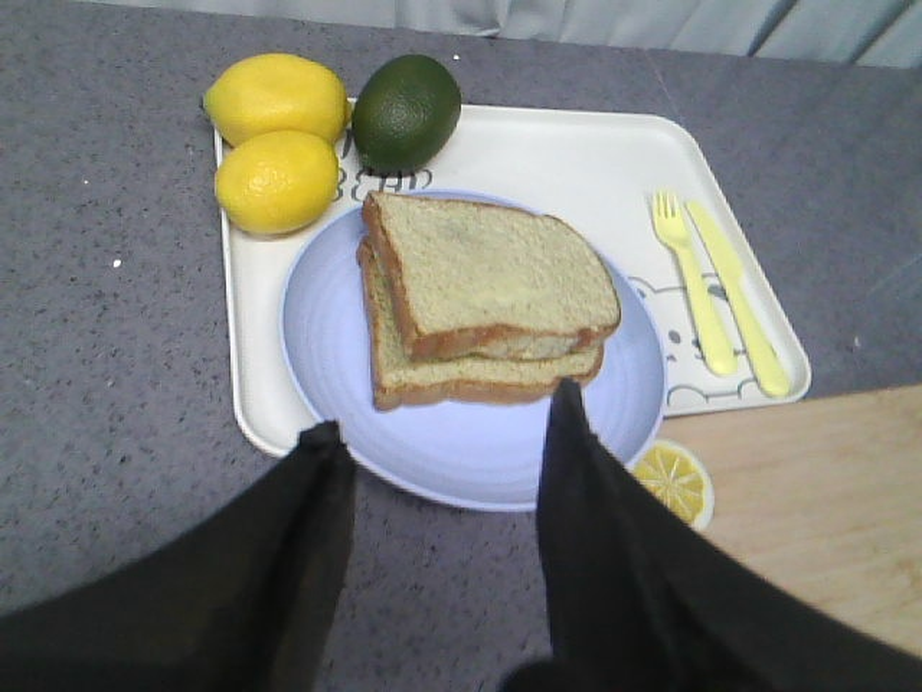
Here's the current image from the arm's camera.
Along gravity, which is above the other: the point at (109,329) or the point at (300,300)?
The point at (300,300)

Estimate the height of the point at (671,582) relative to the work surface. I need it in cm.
~29.5 centimeters

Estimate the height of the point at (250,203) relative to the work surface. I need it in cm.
~3.8 centimeters

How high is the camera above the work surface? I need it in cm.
~36.5 centimeters

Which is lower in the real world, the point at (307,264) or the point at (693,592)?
The point at (307,264)

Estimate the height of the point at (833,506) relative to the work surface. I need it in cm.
~1.8 centimeters

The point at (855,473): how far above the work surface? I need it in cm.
~1.9 centimeters

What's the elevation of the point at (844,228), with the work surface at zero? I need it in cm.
~0.0 centimeters

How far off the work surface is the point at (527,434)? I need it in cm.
~2.0 centimeters

